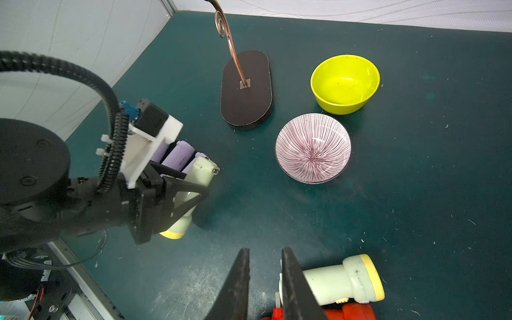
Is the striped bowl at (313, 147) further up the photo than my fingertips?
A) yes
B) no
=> A) yes
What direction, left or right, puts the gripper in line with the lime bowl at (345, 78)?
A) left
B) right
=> B) right
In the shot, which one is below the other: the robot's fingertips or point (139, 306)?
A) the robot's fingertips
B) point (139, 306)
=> B) point (139, 306)
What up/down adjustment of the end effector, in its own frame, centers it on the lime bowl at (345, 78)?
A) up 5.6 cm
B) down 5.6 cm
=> A) up 5.6 cm
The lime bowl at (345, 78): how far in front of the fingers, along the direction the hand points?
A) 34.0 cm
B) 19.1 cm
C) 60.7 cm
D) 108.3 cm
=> A) 34.0 cm
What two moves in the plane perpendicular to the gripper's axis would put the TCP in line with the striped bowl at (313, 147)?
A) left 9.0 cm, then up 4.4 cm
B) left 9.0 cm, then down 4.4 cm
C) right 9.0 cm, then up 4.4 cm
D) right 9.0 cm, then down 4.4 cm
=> D) right 9.0 cm, then down 4.4 cm
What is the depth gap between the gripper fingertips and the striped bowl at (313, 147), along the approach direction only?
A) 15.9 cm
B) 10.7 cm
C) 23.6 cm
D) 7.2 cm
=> C) 23.6 cm
